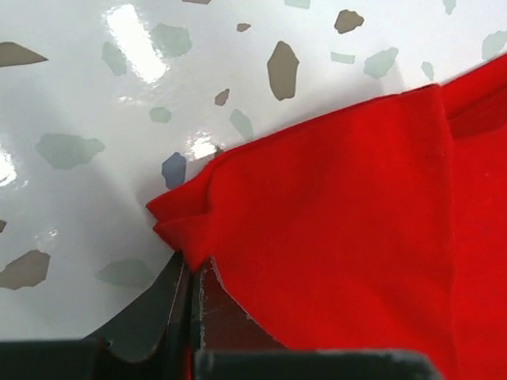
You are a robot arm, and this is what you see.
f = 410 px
| the red cloth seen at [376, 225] left-right relation to gripper | Right. |
| the red cloth forward separation from fingertips along the tool axis | 0.8 in. |
